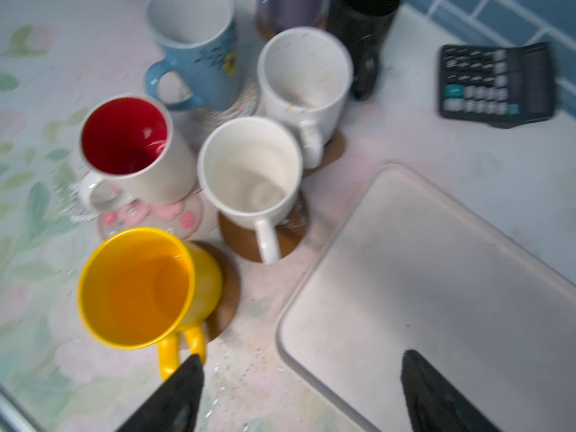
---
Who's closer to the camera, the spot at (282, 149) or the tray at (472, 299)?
spot at (282, 149)
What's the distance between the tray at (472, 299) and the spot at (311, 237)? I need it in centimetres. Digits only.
21.2
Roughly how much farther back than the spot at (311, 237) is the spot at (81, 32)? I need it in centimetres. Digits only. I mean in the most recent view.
7.6
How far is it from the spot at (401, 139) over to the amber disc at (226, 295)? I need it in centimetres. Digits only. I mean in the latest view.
30.8
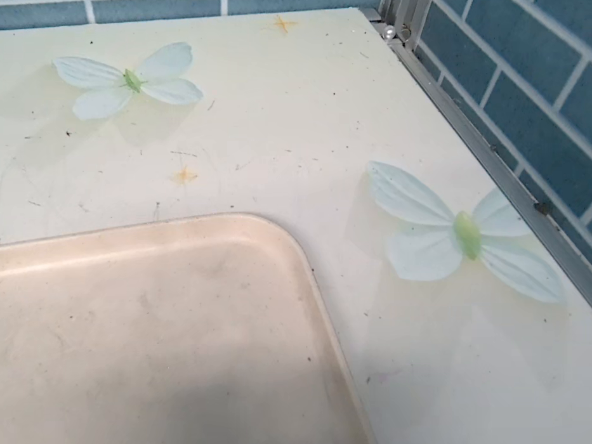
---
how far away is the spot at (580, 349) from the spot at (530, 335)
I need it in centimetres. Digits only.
2.1
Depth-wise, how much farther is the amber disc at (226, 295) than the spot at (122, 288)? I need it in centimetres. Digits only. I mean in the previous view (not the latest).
5.5
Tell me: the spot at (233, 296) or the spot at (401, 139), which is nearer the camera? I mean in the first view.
spot at (233, 296)
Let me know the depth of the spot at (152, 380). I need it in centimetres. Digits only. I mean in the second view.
16.7
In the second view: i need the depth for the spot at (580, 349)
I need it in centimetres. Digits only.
21.5
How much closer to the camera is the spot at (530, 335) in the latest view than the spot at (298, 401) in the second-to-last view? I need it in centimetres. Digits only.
4.2
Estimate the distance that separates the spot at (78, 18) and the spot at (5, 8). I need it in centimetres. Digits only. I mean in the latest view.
6.2
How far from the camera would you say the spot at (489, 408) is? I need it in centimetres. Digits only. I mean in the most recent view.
18.8
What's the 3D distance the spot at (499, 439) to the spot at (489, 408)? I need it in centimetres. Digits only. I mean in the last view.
1.1
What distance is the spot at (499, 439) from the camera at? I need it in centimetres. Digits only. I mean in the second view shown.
18.0
